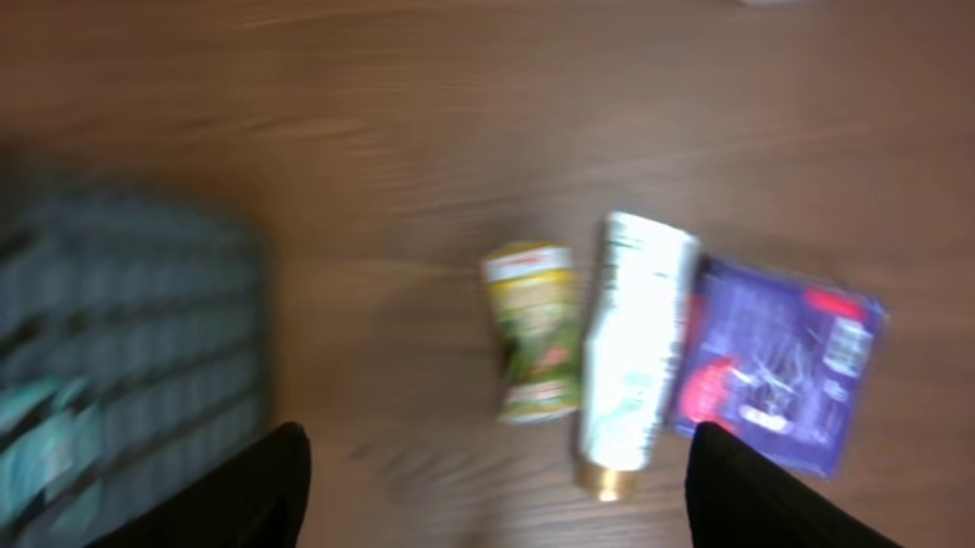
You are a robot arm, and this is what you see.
**Question:** Measured from the camera, what are the coordinates of the purple pack along x right, y down, z forward? Please use cm.
**Answer:** (20.3, 3.9, 33.9)

**Question:** Output the position of the green packet relative to the camera: x, y, z in cm, axes x right, y down, z forward.
**Answer:** (3.0, 0.3, 36.8)

**Question:** From the gripper camera's point of view, where exactly is the barcode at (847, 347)? Please answer with x, y, z in cm using the axes x right, y down, z forward.
**Answer:** (24.6, 5.0, 33.6)

**Question:** What is the position of the white tube in cm, measured from the camera along the axes x right, y down, z forward?
**Answer:** (10.8, 4.8, 36.9)

